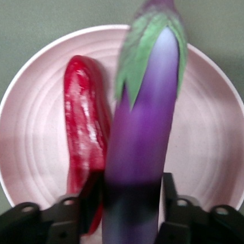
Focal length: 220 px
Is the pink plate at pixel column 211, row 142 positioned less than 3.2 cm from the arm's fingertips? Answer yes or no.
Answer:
no
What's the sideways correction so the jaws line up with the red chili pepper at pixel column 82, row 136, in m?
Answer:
I'd say 0.033 m left.
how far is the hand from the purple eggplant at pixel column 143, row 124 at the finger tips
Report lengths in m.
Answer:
About 0.072 m from the purple eggplant at pixel column 143, row 124.
